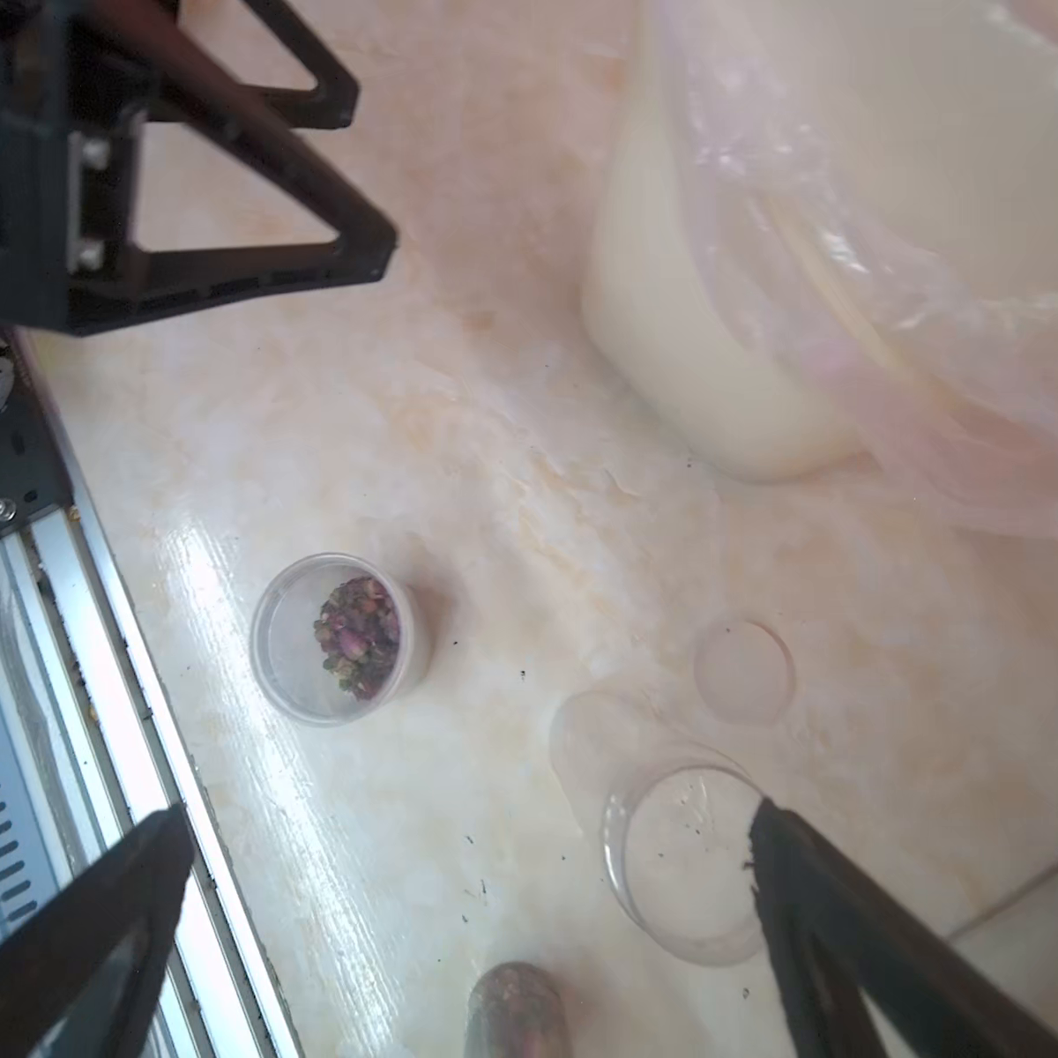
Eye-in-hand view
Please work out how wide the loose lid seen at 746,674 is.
Approximately 0.061 metres.
